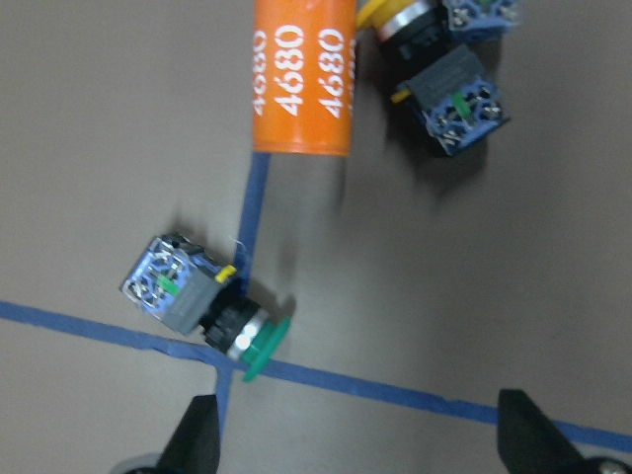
Quick sanity check: is the orange cylinder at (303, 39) closer than 20 cm to the end effector tips? Write 1 for yes and 0 for no.
=> 1
